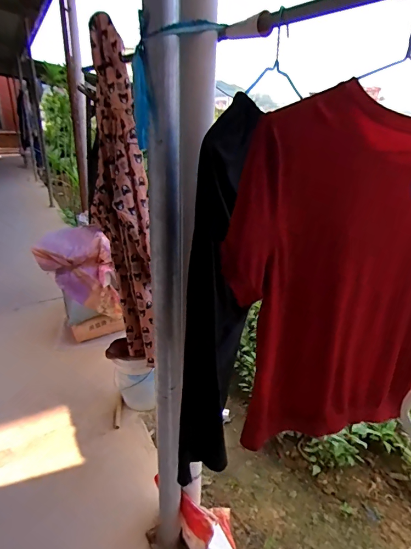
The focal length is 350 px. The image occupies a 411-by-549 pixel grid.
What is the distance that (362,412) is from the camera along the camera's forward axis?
0.66m

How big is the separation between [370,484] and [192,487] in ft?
2.86

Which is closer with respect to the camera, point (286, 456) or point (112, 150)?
point (112, 150)

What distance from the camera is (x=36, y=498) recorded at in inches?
53.36

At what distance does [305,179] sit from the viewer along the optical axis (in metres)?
0.45

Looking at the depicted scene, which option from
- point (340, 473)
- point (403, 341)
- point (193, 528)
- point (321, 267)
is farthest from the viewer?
point (340, 473)

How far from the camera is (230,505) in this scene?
1527 millimetres

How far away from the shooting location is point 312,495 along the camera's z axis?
1.57 metres

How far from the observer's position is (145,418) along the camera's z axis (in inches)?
72.30

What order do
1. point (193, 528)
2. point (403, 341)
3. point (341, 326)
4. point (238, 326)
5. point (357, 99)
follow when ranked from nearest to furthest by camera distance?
point (357, 99) < point (341, 326) < point (403, 341) < point (238, 326) < point (193, 528)

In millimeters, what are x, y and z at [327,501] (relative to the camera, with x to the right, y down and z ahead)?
(533, 991, 1543)

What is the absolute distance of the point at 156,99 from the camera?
708mm

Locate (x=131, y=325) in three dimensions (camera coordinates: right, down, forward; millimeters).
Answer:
(-338, 234, 1617)

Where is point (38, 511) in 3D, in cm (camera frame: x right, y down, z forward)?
(-62.3, 88.3, 131.4)

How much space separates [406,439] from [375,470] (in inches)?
8.54

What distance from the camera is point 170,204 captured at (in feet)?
2.66

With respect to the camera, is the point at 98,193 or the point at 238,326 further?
the point at 98,193

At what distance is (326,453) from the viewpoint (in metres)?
1.58

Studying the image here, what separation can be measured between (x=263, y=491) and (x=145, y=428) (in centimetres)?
61.5

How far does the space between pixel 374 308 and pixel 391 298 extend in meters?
0.04

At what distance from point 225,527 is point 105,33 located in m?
1.92

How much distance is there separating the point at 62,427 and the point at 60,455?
0.423ft

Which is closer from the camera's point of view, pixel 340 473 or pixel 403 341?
pixel 403 341
